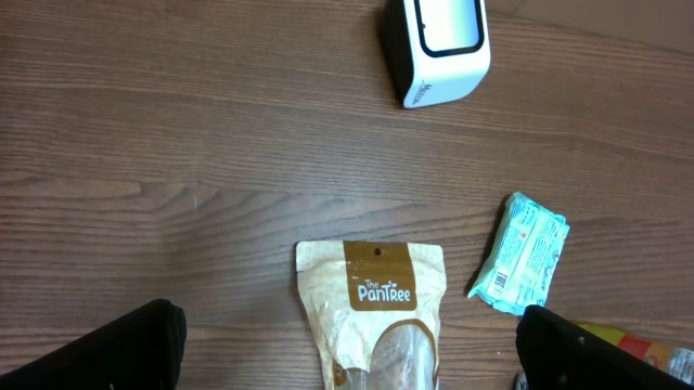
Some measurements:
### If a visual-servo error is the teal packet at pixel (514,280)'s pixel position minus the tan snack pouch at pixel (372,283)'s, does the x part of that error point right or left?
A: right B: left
A

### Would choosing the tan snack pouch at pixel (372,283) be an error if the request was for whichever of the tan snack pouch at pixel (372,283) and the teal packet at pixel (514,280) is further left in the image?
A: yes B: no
B

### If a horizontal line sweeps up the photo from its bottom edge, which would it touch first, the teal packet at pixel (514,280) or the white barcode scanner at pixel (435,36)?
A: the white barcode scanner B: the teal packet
B

